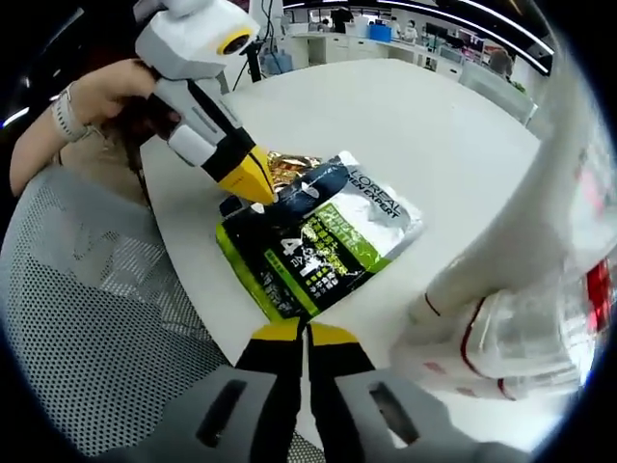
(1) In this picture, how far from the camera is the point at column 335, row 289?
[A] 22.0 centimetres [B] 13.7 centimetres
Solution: B
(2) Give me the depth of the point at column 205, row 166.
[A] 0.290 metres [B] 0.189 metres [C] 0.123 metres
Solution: C
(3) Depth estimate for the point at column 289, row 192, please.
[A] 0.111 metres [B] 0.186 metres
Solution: B
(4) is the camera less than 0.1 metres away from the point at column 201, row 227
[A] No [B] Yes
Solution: A
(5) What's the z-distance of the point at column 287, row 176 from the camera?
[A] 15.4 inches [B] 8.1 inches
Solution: B
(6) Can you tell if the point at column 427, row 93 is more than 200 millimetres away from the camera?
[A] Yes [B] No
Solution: A
